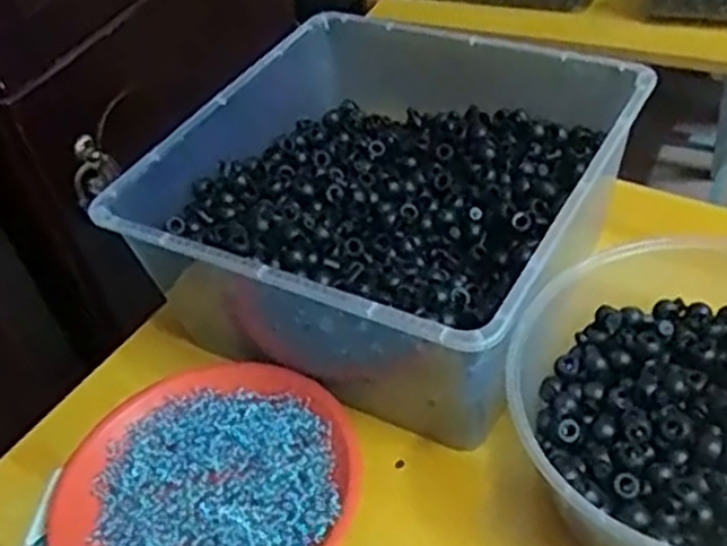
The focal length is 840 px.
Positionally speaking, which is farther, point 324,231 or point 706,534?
point 324,231

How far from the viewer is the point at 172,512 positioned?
0.54 metres

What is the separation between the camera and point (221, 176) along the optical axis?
0.67 meters

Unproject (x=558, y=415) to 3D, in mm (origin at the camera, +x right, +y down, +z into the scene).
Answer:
(118, 86, 502)

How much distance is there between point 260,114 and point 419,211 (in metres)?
0.16

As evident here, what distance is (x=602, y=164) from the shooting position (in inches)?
21.25

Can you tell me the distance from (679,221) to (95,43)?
48.7 cm

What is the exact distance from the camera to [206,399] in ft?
1.95

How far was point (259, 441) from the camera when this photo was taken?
1.861ft

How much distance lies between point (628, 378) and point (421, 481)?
0.15m

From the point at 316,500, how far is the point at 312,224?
0.674 feet

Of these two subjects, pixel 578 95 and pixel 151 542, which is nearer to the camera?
pixel 151 542

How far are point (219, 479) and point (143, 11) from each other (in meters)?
0.41

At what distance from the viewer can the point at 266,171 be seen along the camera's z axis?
2.288 feet

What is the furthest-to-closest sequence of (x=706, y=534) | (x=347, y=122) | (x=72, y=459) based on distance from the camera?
(x=347, y=122)
(x=72, y=459)
(x=706, y=534)

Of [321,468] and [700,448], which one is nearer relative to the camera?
[700,448]

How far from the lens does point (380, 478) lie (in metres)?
0.55

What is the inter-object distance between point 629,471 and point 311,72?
448 millimetres

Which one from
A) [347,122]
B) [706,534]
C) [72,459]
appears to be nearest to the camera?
[706,534]

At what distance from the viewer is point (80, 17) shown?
2.226ft

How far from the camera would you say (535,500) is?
53.5 cm

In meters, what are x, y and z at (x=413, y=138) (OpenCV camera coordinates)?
(0.044, -0.118, 0.736)

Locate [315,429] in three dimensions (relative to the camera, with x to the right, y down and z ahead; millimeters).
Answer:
(-32, 105, 566)
